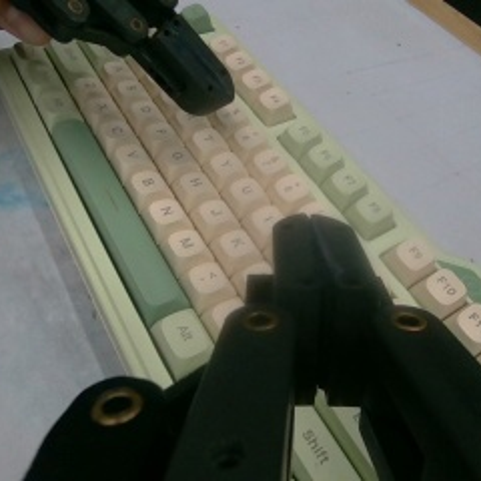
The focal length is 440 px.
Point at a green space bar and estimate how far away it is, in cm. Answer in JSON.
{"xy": [143, 269], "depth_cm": 17.2}
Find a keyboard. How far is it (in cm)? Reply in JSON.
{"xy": [173, 185], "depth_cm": 20.3}
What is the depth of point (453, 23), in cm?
45.6
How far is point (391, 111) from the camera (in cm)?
32.2
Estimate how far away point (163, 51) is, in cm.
17.4
